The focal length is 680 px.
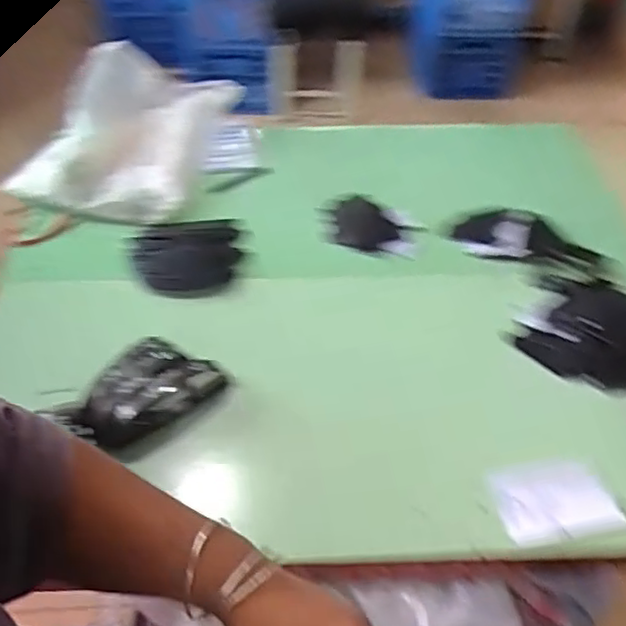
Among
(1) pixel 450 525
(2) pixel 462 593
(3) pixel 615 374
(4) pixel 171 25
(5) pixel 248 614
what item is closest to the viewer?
(5) pixel 248 614

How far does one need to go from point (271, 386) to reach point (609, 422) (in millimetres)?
545

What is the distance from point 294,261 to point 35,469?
810 mm

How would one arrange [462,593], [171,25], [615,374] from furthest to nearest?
1. [171,25]
2. [615,374]
3. [462,593]

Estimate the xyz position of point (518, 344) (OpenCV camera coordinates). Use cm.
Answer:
(33.3, 5.1, 110.5)

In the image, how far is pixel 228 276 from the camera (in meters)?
1.154

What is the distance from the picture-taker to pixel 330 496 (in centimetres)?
118.3

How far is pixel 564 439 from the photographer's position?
1084 millimetres

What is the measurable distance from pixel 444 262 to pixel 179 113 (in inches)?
21.56

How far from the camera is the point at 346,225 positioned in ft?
4.002

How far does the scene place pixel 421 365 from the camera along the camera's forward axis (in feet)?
3.885

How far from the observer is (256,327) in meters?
1.163

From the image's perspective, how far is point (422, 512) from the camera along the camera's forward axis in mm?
1167

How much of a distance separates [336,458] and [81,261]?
21.55 inches

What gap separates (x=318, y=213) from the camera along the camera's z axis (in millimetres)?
1251

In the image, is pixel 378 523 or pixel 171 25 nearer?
pixel 378 523

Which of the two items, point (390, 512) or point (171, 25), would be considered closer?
point (390, 512)

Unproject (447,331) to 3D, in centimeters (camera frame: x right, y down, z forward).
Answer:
(22.8, 3.1, 115.4)

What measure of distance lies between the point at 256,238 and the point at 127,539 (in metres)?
0.819

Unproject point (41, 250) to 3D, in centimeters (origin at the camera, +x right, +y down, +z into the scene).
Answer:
(-44.3, -10.2, 110.5)

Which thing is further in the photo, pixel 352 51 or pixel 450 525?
pixel 352 51

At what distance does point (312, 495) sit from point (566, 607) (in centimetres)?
44.2

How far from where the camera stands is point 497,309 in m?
1.138
